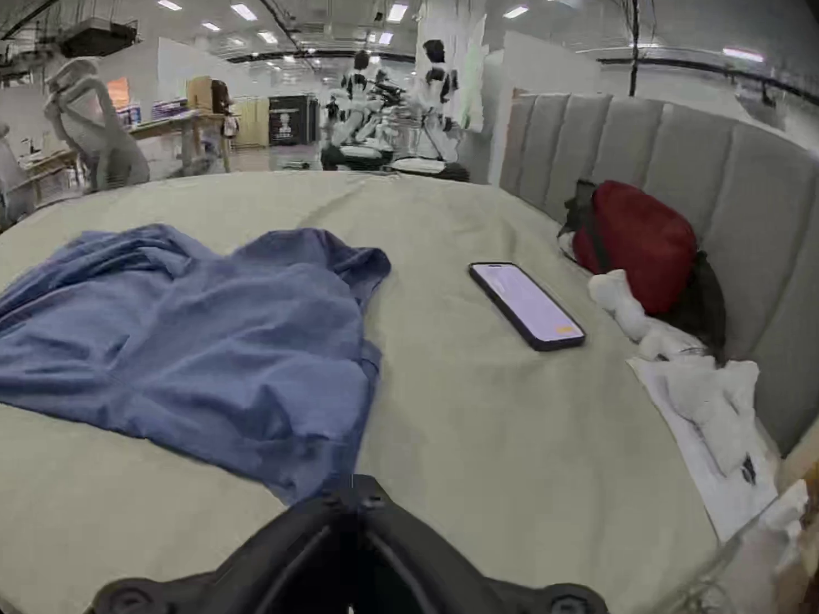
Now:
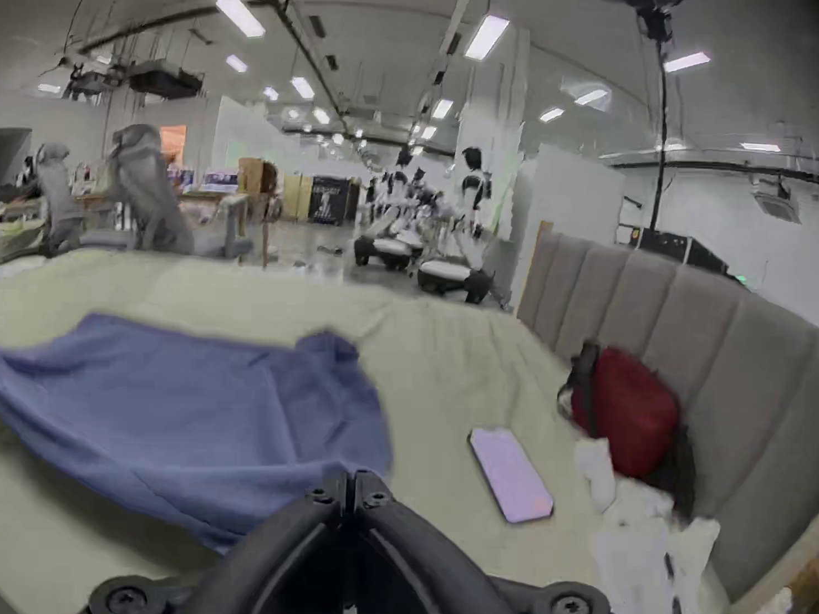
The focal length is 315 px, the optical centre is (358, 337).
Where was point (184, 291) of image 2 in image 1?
[144, 204]
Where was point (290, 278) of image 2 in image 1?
[255, 175]
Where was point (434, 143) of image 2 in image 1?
[392, 49]
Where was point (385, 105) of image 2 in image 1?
[335, 17]
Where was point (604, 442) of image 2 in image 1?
[620, 273]
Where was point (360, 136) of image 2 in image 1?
[313, 53]
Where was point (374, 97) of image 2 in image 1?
[322, 10]
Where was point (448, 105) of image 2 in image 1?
[403, 9]
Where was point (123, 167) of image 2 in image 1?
[65, 111]
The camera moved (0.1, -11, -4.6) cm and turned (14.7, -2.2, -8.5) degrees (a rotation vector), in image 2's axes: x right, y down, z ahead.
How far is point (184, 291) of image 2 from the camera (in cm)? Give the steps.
Match in image 1: (144, 204)
Lens distortion: too large to triangulate
Estimated depth ≈ 78.1 cm
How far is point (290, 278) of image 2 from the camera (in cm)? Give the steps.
Match in image 1: (255, 175)
Lens distortion: too large to triangulate
Estimated depth ≈ 104.8 cm
